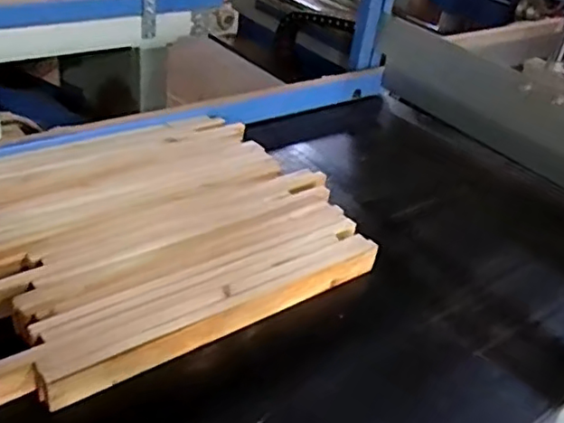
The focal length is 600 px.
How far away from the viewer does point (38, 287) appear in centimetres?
75.8

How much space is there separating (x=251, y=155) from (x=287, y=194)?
137mm

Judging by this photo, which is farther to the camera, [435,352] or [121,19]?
[121,19]

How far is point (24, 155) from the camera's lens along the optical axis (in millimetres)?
997

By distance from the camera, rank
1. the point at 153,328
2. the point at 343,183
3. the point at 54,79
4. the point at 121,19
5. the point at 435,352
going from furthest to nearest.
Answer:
the point at 54,79
the point at 121,19
the point at 343,183
the point at 435,352
the point at 153,328

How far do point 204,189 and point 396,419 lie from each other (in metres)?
0.468

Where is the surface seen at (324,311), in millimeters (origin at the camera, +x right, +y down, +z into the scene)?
(60, 141, 856)

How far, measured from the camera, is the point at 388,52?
1483mm

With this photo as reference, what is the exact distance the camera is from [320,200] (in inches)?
39.47

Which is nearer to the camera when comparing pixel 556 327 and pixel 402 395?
pixel 402 395

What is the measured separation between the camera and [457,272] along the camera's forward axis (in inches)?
38.53

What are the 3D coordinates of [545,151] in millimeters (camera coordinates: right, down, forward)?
(510, -117, 1180)

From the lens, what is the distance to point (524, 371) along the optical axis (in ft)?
2.651

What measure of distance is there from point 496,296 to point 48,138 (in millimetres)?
790

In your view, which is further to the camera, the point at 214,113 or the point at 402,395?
the point at 214,113

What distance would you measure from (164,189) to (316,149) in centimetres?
39.2

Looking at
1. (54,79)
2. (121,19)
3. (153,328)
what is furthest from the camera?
(54,79)

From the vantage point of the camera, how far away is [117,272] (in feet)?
2.611

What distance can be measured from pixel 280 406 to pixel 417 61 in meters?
1.039

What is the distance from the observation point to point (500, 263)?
101.5cm

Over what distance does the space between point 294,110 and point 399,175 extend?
27.8 cm

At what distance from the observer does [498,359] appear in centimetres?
82.9

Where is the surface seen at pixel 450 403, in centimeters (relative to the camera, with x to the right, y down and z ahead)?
(20.6, 23.5, 75.0)
